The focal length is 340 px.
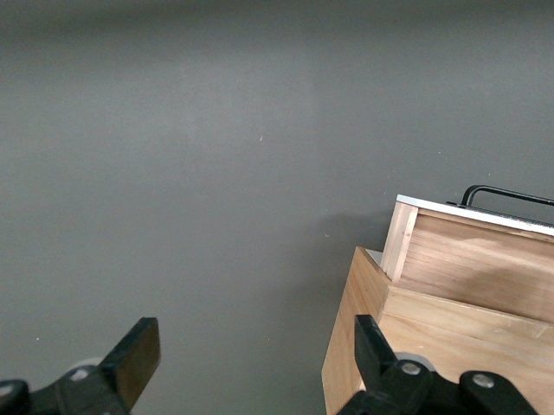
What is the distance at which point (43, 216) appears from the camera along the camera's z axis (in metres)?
0.611

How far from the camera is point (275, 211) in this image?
0.592 meters

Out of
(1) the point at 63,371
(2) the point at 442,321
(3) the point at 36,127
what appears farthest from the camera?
(1) the point at 63,371

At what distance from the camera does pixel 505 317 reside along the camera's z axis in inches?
15.26

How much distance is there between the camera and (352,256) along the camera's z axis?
0.598m

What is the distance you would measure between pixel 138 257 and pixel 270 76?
0.398 m

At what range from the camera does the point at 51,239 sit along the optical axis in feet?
2.024

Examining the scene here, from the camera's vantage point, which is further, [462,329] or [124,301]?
[124,301]

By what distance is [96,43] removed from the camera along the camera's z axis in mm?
564

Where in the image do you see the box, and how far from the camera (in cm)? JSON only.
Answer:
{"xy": [433, 346], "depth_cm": 39.6}

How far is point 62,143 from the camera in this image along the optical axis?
1.937 feet

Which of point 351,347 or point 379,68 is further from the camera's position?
point 379,68

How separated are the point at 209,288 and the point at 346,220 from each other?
0.279 metres

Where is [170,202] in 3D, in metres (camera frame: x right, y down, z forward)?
(-0.195, -0.015, 0.598)

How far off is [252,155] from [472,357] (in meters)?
0.429

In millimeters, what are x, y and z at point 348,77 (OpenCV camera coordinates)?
(114, -223, 555)

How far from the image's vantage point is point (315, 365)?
2.070 feet

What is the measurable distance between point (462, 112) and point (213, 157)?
16.84 inches
